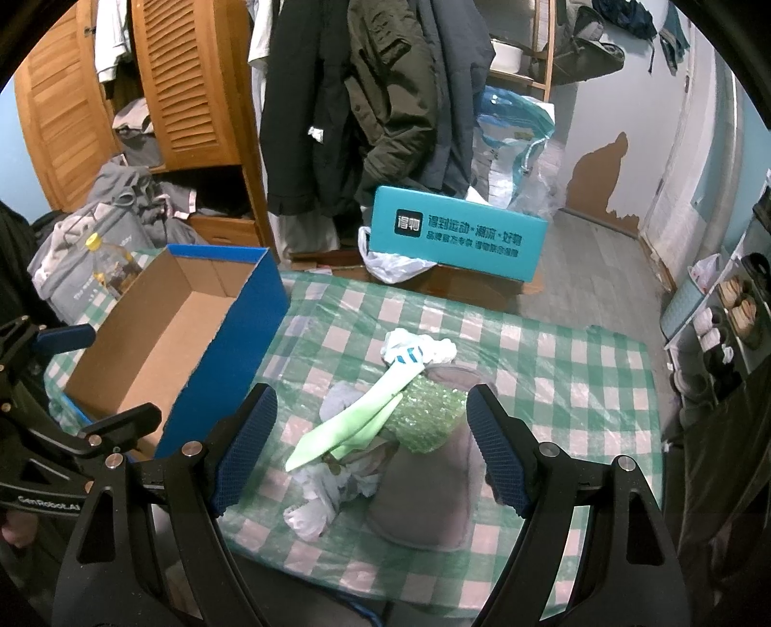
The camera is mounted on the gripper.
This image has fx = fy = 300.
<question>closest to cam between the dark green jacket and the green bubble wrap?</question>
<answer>the green bubble wrap</answer>
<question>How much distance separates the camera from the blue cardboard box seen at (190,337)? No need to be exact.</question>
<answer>Looks like 41 centimeters.</answer>
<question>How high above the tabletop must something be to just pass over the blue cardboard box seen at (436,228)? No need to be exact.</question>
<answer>Its top is 5 centimeters up.</answer>
